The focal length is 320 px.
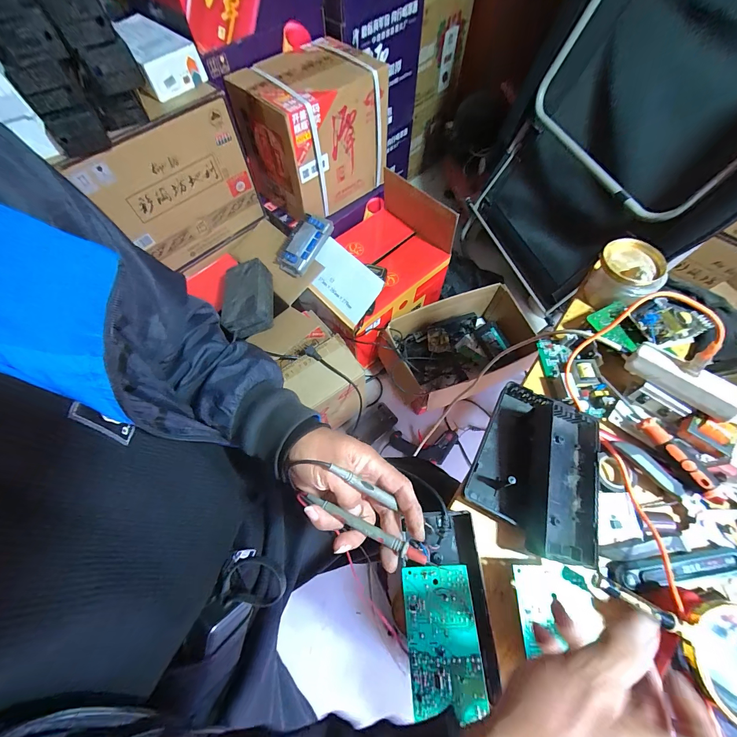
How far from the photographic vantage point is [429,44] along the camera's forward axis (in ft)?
3.323

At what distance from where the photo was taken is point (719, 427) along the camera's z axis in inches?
14.91

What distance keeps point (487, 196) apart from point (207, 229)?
0.835 m

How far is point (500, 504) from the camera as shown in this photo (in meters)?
0.393

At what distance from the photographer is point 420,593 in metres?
0.329

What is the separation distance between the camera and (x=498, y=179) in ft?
3.233

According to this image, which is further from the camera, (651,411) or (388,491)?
(651,411)

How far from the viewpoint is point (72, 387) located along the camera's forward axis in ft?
0.660

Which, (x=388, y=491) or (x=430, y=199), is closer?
(x=388, y=491)

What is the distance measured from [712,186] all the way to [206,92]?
97.2 cm

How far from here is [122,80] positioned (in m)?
0.556

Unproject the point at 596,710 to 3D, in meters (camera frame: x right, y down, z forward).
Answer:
(0.126, 0.190, 0.179)

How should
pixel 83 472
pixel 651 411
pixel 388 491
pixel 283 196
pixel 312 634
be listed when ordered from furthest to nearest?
pixel 283 196 → pixel 312 634 → pixel 651 411 → pixel 388 491 → pixel 83 472

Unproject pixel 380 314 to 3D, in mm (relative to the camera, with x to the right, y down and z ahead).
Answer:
(32, -146, 868)

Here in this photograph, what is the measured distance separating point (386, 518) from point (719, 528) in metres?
0.393

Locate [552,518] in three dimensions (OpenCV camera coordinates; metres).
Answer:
(0.211, 0.171, 0.368)

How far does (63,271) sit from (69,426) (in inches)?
3.92

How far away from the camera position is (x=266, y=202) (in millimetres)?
939

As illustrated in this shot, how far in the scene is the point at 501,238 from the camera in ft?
3.405

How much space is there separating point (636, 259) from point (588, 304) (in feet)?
0.285

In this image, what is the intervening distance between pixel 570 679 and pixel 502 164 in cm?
116.0

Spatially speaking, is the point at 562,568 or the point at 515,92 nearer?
the point at 562,568

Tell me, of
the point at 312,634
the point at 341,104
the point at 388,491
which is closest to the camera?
the point at 388,491
